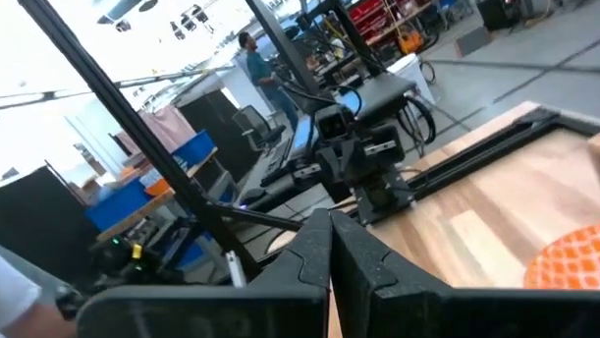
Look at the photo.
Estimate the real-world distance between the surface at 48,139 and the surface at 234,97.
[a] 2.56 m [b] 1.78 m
[a]
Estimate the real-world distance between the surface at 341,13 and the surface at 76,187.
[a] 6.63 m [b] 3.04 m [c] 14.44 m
[b]
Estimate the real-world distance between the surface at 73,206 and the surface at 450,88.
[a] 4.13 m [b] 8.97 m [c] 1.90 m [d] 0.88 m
[a]
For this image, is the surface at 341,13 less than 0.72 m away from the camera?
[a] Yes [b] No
[b]
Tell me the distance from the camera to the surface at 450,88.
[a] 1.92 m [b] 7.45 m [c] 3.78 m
[c]
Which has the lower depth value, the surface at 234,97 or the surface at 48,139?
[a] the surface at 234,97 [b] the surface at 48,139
[b]
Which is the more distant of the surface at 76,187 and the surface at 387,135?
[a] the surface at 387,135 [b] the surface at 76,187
[b]
